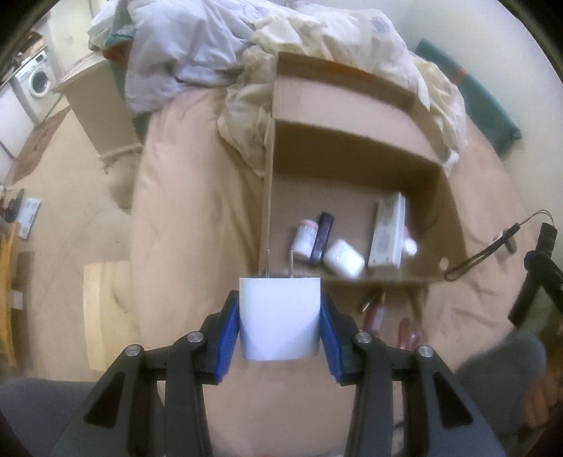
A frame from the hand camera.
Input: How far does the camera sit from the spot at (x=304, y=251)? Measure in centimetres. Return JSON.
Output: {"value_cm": 26.2}
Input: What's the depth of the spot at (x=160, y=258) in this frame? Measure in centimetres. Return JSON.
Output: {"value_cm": 25.3}
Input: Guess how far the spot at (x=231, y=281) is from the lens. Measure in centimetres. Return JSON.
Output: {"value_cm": 25.7}
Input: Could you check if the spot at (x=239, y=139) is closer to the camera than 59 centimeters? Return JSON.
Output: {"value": true}
